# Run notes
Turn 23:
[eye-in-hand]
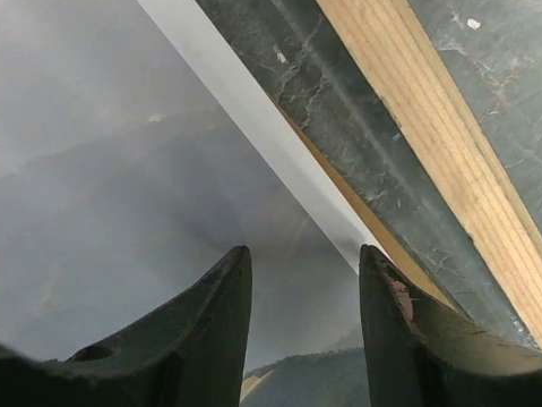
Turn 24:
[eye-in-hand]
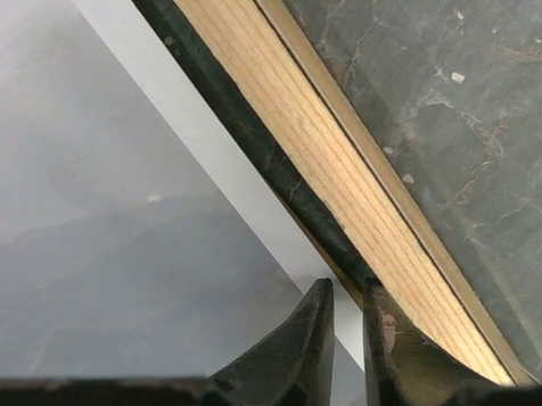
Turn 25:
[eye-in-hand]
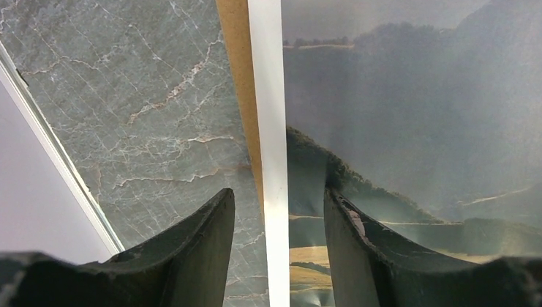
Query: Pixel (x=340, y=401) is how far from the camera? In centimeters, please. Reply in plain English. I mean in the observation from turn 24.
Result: The camera is 16.4 cm from pixel (x=340, y=401).
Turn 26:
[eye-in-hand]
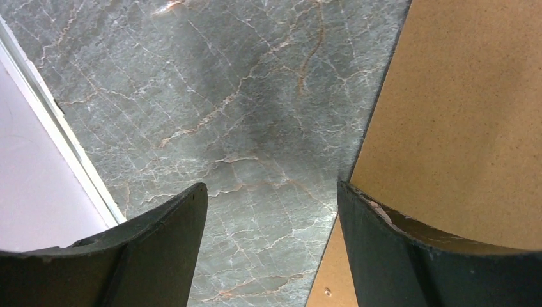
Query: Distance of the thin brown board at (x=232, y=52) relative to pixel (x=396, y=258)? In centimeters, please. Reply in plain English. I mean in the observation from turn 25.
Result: 9.9 cm
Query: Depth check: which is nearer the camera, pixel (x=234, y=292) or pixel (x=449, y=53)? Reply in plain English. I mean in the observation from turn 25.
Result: Pixel (x=449, y=53), by the look of it.
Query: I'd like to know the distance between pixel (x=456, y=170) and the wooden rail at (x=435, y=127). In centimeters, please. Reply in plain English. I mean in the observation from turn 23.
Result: My estimate is 1.5 cm.
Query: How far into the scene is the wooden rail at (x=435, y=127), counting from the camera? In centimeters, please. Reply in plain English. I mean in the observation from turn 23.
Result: It's about 13.6 cm away.
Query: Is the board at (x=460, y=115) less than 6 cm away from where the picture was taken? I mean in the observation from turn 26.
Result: no
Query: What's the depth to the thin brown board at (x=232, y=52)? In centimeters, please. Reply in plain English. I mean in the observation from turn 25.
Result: The depth is 13.0 cm.
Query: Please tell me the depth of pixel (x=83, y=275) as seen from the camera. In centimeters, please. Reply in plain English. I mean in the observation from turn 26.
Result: Approximately 5.3 cm.
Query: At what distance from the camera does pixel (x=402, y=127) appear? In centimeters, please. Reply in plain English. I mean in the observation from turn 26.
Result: About 12.7 cm from the camera.
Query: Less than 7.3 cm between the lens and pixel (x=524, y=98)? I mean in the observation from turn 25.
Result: no
